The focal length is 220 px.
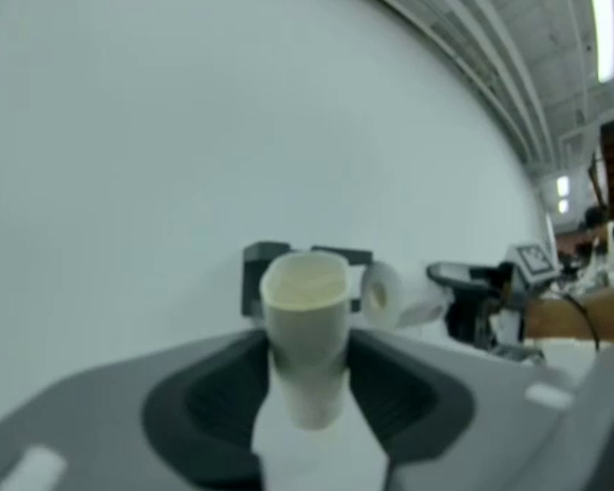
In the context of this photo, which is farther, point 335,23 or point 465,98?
point 465,98

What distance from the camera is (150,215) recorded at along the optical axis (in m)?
0.252

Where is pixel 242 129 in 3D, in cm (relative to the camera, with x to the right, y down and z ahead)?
(-11.0, -19.5, 32.6)

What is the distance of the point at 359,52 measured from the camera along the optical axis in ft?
1.772

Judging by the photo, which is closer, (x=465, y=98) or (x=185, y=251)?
(x=185, y=251)

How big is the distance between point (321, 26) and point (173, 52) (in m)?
0.482

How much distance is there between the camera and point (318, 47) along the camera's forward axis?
44.8 centimetres

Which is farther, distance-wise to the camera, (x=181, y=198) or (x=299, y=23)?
(x=299, y=23)

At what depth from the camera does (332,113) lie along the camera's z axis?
16.95 inches

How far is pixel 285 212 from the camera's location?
0.348 m

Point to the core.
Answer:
(307, 329)

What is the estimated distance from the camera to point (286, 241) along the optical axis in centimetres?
34.3

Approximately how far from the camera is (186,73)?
0.283 m

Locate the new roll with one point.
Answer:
(382,287)

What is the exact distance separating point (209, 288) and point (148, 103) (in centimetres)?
30.5

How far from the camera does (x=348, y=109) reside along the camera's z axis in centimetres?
45.9

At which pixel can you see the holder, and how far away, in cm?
[254, 279], 30.7 cm

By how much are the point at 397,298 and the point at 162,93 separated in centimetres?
47.5

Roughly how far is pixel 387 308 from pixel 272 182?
0.853 ft

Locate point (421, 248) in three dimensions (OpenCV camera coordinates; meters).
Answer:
(0.294, 0.011, 0.519)
